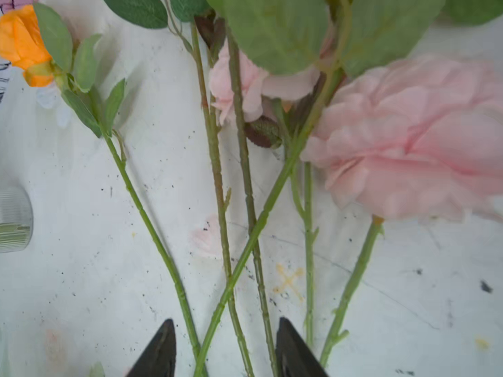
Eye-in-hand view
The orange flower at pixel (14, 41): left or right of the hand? left
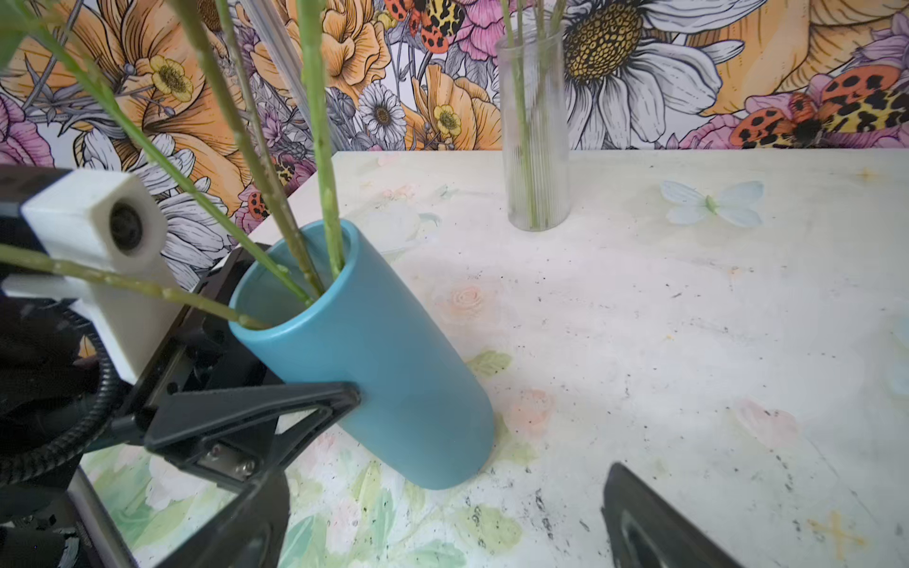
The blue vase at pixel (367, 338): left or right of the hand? left
